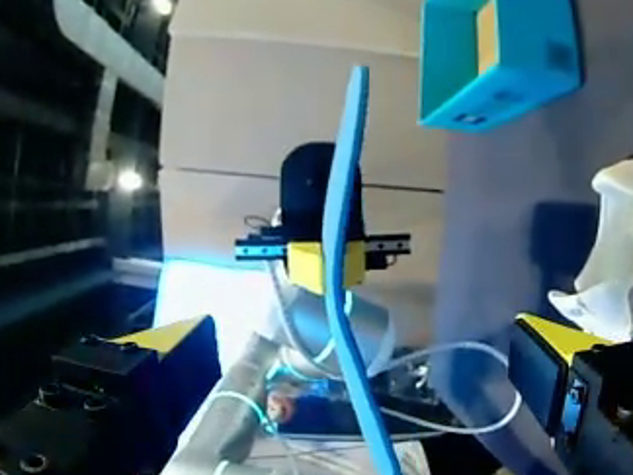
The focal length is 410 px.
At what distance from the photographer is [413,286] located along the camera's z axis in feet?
7.47

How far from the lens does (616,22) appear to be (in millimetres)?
366

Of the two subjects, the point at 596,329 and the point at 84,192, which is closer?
the point at 596,329

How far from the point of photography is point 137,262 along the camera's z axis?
6.26 metres

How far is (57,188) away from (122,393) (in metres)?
6.21

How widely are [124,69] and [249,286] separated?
5.39 metres

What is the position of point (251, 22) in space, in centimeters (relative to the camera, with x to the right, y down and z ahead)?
(-34.7, -103.4, 180.6)

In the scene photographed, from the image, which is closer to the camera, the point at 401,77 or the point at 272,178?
the point at 401,77

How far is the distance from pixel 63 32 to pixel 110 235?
3.25m

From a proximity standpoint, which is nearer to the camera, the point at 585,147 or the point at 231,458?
the point at 585,147

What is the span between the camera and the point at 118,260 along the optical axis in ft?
20.46

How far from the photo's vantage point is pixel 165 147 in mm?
2011

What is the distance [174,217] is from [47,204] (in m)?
4.05

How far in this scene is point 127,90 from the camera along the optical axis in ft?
19.63

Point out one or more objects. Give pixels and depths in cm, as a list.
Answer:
- insole (337, 245): 20.2 cm

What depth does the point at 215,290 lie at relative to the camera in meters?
2.05

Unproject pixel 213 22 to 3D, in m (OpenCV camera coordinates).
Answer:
(-0.536, -1.032, 1.791)

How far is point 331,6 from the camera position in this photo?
1850 mm
